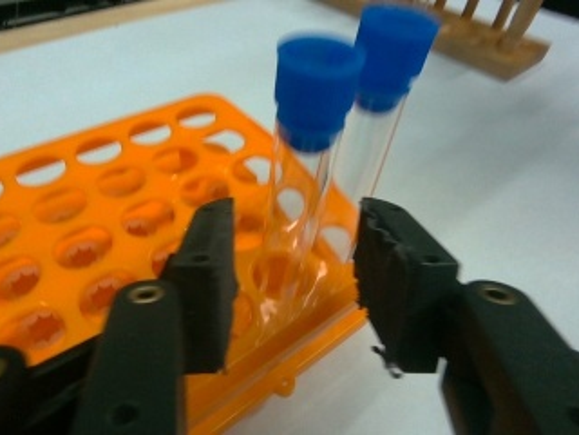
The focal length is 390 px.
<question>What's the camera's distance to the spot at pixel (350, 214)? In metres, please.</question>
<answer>Estimated at 0.101 metres.</answer>
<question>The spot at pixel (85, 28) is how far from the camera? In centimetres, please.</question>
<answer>Around 38.7 centimetres.</answer>
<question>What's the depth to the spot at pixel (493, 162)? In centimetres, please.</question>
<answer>It's roughly 25.4 centimetres from the lens.</answer>
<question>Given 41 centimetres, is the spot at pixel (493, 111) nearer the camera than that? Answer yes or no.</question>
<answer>Yes</answer>
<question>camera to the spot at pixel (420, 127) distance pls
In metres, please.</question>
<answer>Roughly 0.273 metres from the viewpoint.</answer>
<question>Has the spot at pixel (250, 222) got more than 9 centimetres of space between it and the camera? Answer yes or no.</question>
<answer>Yes</answer>
